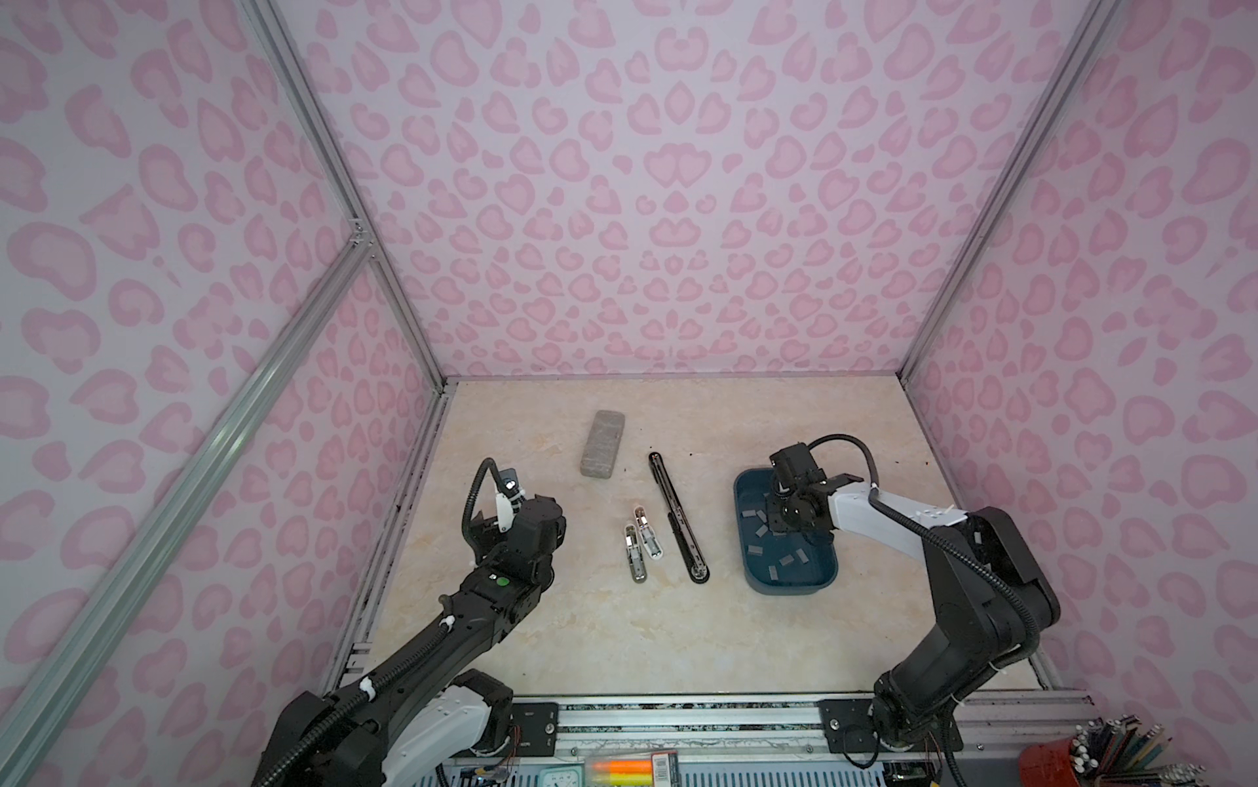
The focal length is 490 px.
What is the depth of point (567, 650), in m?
0.837
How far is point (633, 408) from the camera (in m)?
1.177
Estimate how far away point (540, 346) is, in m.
1.198
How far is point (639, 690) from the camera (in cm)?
78.6
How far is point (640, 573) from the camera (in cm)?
90.4
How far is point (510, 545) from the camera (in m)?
0.644
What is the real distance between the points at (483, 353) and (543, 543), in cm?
70.6
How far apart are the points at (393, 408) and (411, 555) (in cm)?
33.9
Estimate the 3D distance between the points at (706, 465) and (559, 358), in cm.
46.3
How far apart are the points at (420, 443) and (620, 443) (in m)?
0.486
